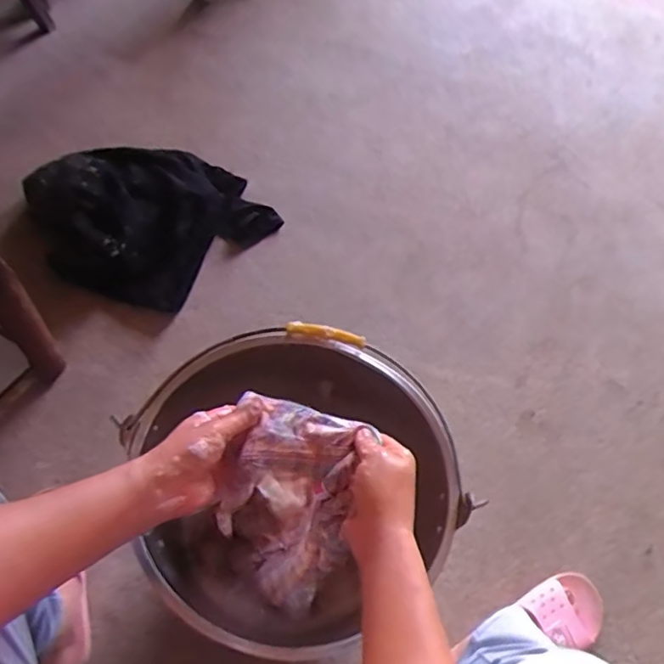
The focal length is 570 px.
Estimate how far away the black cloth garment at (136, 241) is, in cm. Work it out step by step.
Edge pixels: (30, 217), (282, 219)
Actual span ≈ 44.5 cm
Span in the image = √((282 - 30)² + (219 - 217)²) = 252 px
Depth = focal length × actual span / span in the image = 570 × 44.5 / 252 = 100.7 cm
